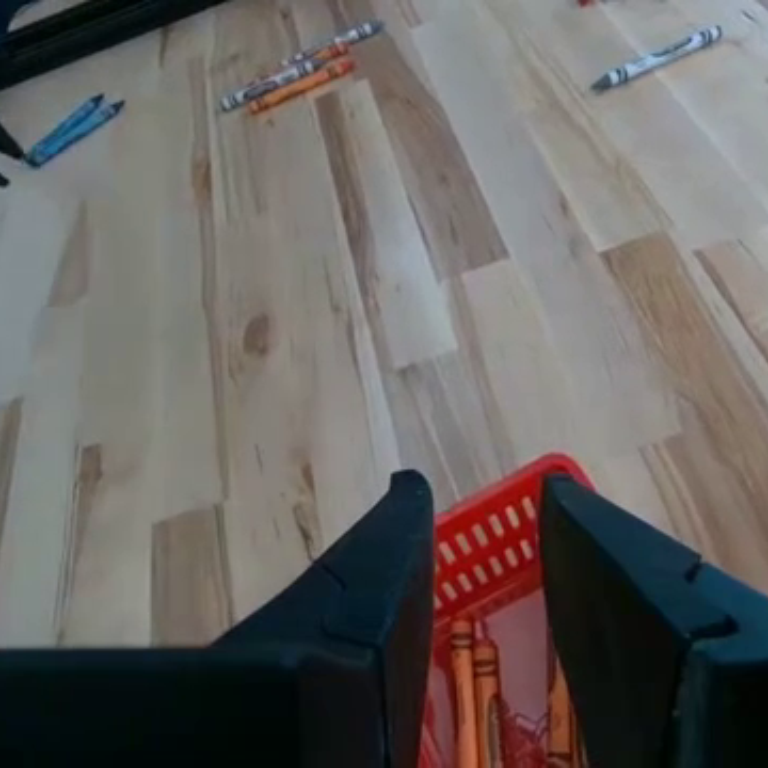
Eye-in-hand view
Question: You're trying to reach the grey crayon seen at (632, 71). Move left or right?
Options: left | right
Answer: right

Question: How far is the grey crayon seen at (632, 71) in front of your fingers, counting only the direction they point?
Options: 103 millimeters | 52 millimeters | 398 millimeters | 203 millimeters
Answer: 398 millimeters

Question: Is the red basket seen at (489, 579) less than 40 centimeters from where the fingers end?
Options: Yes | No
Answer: Yes

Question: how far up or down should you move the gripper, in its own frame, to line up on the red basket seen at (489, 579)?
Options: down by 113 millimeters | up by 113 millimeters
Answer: down by 113 millimeters

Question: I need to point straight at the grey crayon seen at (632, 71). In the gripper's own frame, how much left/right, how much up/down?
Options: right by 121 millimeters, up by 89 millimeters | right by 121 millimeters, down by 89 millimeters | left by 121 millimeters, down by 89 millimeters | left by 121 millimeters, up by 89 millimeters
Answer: right by 121 millimeters, up by 89 millimeters

